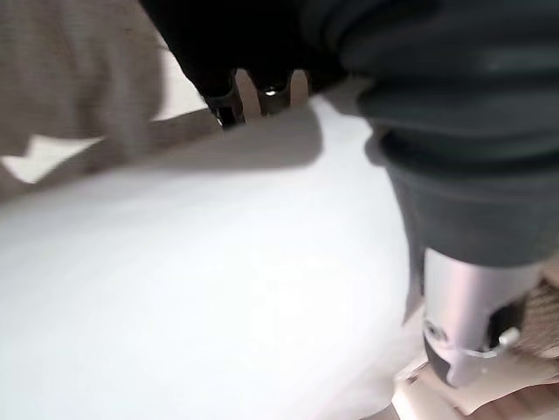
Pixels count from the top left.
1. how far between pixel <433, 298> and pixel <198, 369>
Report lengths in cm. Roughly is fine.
The distance is about 8 centimeters.
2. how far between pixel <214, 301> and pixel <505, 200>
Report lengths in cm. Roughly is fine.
The distance is about 8 centimeters.
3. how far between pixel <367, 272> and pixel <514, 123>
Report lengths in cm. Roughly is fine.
The distance is about 6 centimeters.
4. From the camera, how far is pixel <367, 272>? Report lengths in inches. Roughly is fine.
4 inches.
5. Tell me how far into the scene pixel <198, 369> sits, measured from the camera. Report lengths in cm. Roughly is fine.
It's roughly 8 centimeters from the lens.
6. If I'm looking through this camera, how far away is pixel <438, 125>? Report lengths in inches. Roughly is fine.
Pixel <438, 125> sits about 2 inches away.
